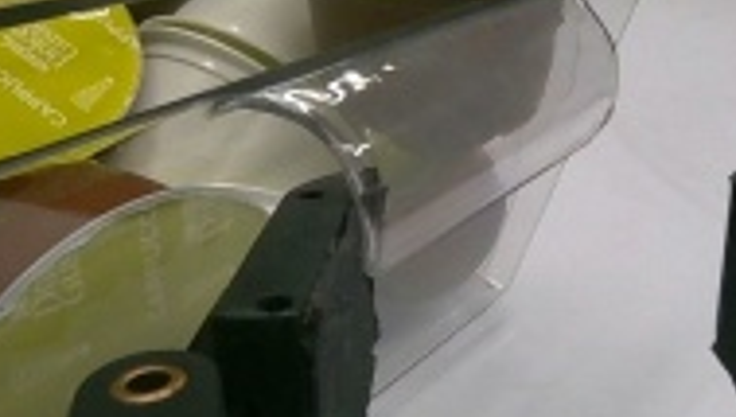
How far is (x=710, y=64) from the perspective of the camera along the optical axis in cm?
37.2

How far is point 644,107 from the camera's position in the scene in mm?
327

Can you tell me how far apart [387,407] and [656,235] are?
0.386ft

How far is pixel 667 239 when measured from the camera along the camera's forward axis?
26.2cm

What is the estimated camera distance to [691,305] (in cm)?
24.1

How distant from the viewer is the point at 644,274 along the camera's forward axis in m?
0.248

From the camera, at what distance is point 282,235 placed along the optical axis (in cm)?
8.8

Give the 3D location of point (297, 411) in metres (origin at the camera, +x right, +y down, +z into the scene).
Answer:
(-0.006, 0.017, 0.074)

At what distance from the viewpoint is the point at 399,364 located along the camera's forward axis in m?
0.200

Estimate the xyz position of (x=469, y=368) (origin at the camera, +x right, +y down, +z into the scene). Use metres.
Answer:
(0.025, 0.039, 0.208)

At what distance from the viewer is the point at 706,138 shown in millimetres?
319

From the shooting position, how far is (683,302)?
24.1 cm

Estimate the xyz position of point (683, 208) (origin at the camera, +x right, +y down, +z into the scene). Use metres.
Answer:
(0.108, 0.000, 0.278)

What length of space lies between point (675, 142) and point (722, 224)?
4.6 centimetres
